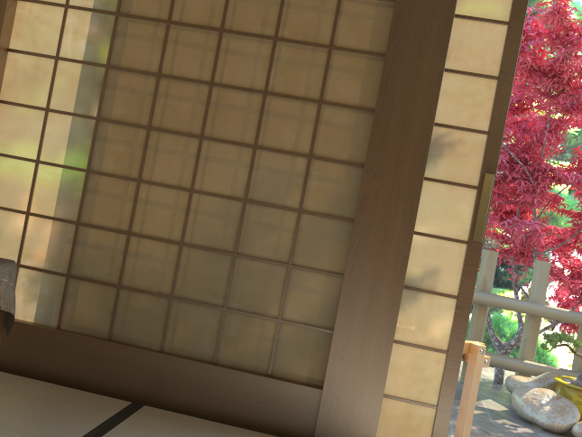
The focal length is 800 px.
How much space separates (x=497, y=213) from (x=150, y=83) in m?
4.68

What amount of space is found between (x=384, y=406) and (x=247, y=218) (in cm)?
105

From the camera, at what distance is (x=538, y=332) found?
6.10 m

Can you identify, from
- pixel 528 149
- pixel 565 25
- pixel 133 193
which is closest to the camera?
pixel 133 193

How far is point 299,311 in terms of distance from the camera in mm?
3599

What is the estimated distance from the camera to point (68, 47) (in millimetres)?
3751

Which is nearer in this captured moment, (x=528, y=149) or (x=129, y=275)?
(x=129, y=275)

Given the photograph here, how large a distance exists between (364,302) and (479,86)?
1100 mm

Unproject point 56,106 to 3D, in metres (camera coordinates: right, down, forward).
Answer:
(-1.11, -0.53, 3.76)

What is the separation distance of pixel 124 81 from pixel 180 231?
0.75m

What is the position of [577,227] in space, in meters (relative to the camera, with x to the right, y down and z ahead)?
(2.29, 0.07, 6.45)

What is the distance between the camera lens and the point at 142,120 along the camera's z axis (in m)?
3.70

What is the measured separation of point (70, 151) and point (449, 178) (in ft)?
5.79

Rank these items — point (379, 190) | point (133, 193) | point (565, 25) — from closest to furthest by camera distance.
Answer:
point (379, 190), point (133, 193), point (565, 25)

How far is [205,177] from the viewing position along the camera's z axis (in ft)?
12.0

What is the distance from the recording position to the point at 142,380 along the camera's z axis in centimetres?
365

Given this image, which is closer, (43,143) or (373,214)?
(373,214)

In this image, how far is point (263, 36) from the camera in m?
3.62

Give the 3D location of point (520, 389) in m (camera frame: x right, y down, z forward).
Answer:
(1.53, 1.14, 5.40)

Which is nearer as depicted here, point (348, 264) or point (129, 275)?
point (348, 264)

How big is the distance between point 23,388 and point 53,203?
86 cm

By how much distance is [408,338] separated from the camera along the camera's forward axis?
3.64 meters

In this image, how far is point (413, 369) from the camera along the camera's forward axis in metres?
3.64
